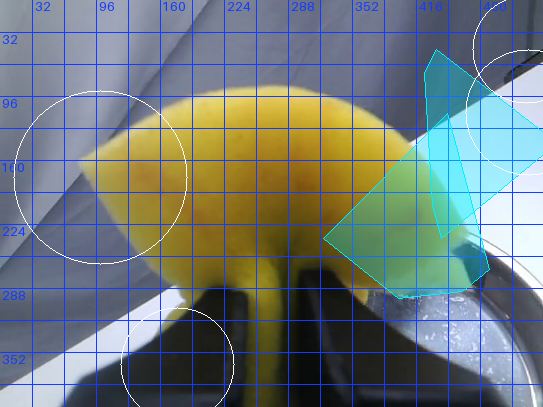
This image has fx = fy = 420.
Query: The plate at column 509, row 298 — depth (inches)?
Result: About 11.4 inches.
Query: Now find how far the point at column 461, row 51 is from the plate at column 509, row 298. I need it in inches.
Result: About 33.4 inches.
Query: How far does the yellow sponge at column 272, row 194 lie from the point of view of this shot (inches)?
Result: About 4.0 inches.
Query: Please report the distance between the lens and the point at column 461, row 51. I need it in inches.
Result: About 38.9 inches.
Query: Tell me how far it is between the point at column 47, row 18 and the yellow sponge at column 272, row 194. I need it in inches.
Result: About 26.6 inches.
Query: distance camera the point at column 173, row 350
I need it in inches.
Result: About 2.7 inches.
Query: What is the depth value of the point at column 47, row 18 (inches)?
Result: About 25.0 inches.
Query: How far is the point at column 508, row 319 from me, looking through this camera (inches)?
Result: About 11.4 inches.
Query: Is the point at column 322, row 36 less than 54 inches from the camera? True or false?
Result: True.
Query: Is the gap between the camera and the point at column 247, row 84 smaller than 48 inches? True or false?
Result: True.
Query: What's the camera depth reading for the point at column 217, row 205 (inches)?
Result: About 3.9 inches.
